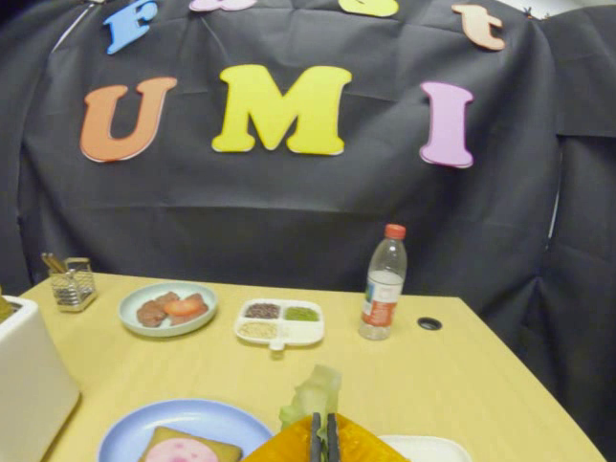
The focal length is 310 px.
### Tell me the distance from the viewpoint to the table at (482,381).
15.6 inches.

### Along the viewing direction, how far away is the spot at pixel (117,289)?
25.8 inches.

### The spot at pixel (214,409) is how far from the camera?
11.6 inches.

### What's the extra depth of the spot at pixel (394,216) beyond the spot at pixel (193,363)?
17.3 inches.

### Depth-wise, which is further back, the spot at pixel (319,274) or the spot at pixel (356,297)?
The spot at pixel (319,274).

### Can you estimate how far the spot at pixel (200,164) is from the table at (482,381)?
34.4 inches.

